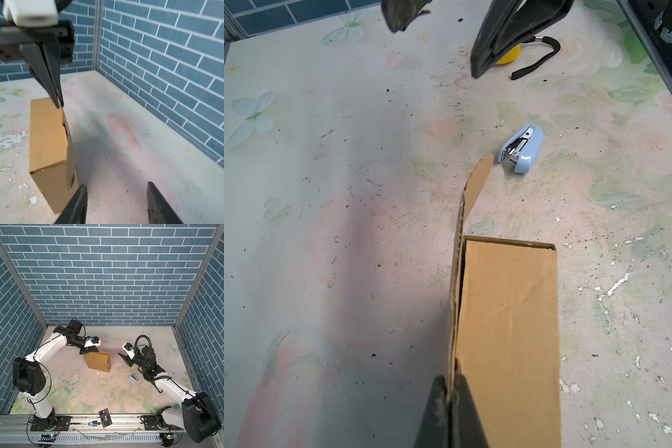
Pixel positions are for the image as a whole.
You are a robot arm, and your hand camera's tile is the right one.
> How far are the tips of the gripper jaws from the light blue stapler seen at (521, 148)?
284 millimeters.
